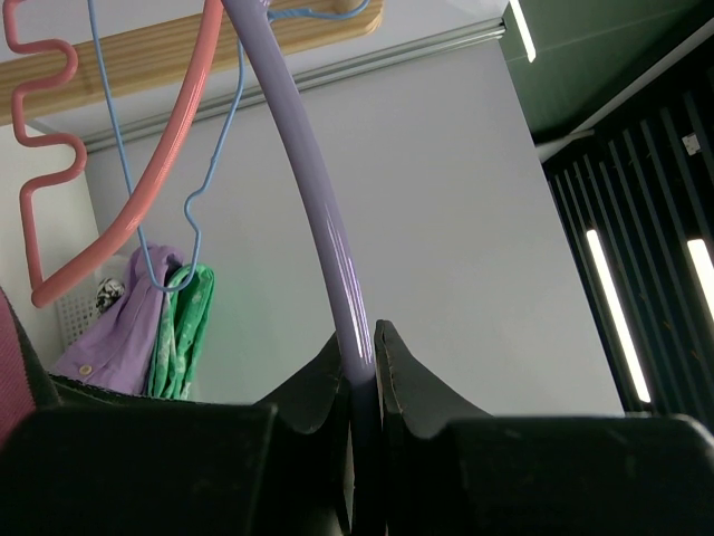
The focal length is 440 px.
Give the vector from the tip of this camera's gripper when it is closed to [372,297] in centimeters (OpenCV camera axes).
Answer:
(1.9, 4.1, 76.7)

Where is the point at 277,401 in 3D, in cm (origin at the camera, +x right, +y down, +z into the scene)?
(-1.6, 2.4, 7.9)

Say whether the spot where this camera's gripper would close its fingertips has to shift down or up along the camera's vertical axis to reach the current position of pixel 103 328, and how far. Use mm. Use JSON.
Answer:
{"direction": "down", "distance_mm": 68}

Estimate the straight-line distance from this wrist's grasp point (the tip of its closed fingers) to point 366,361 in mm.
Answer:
54

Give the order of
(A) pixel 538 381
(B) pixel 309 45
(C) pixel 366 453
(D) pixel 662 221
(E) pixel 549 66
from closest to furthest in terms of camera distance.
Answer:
(C) pixel 366 453, (B) pixel 309 45, (A) pixel 538 381, (E) pixel 549 66, (D) pixel 662 221

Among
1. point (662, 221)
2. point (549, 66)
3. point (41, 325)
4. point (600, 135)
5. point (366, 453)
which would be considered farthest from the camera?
point (600, 135)

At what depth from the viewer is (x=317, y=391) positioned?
3.33 inches

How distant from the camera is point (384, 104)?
3.089 feet

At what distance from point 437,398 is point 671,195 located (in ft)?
8.369

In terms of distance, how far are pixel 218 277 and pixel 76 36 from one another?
480 mm

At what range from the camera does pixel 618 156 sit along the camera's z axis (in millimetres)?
2372

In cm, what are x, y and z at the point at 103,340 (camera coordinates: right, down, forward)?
(-37.2, 10.2, 61.9)

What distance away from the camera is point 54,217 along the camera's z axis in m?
0.769

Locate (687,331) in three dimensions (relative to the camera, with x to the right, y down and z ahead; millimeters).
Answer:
(1680, 322, 2226)

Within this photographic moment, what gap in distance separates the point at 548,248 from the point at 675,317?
6.193ft

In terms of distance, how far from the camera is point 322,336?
916mm

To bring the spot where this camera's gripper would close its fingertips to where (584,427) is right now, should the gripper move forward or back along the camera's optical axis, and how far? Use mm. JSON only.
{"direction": "back", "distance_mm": 117}

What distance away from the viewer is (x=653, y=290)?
93.07 inches

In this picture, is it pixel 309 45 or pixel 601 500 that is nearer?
pixel 601 500

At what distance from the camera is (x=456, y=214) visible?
0.922 m

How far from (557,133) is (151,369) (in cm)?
290.4

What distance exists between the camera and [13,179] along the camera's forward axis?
0.702m

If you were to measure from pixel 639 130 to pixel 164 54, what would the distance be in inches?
98.22

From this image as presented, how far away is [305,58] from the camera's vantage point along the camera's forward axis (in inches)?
35.00

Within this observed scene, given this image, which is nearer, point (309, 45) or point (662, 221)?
point (309, 45)

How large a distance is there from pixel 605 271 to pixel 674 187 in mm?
696

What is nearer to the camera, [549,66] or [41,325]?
[41,325]
